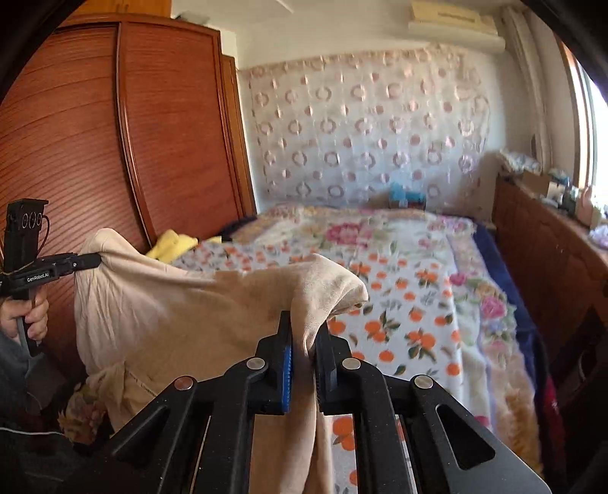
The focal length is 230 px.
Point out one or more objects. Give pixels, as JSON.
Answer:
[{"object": "wooden wardrobe", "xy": [114, 133]}]

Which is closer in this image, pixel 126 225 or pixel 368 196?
pixel 126 225

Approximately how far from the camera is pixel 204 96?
1012mm

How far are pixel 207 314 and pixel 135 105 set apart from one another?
1.07 m

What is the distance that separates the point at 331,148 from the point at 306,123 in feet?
1.13

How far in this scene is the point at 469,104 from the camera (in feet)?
4.28

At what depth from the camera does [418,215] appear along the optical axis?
1.31 metres

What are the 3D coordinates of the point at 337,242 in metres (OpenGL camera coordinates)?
(0.157, 0.078, -1.058)

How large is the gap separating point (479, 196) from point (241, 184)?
201.4 cm

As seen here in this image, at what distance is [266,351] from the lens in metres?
0.08

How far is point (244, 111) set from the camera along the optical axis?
81.85 inches

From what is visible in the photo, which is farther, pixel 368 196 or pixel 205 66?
pixel 368 196

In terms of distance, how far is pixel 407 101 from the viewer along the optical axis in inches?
60.85

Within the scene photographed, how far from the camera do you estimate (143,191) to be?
0.83 metres

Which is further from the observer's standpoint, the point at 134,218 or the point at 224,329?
the point at 134,218

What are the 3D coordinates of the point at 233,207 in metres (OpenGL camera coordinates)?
(-0.448, 0.338, -1.461)

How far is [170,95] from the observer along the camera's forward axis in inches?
31.91

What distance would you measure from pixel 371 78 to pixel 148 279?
87.95 inches
